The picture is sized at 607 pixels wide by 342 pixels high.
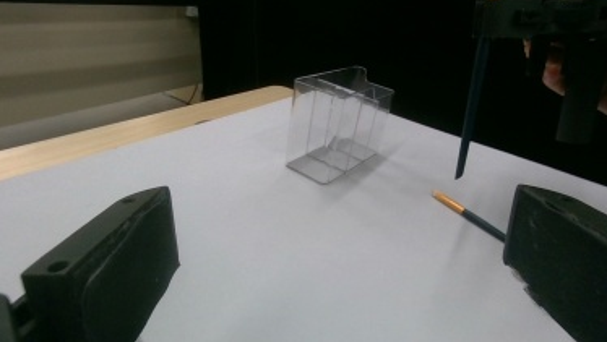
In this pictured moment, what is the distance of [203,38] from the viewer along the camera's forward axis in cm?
136.5

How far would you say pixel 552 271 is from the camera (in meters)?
0.073

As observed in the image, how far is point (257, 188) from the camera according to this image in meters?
0.357

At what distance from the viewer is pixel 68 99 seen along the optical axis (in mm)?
1382

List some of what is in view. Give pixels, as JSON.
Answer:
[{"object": "clear plastic divided holder", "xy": [338, 123]}]

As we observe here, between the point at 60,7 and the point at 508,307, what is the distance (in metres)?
1.562

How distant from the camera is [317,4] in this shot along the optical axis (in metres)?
1.159

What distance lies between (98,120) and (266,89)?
115.3 centimetres

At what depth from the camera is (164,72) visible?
1.676m

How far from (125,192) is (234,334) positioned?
0.182 metres

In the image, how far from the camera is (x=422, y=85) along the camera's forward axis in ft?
3.223

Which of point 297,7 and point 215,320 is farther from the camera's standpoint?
point 297,7

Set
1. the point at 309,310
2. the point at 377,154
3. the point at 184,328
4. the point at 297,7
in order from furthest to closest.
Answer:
the point at 297,7
the point at 377,154
the point at 309,310
the point at 184,328

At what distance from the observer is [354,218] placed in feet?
1.099

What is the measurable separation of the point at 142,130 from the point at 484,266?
0.436 meters

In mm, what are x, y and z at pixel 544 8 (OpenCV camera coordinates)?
(156, -105, 228)

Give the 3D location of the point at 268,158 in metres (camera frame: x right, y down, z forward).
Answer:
(-0.041, -0.015, 0.417)

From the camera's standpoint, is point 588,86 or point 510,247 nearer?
point 510,247
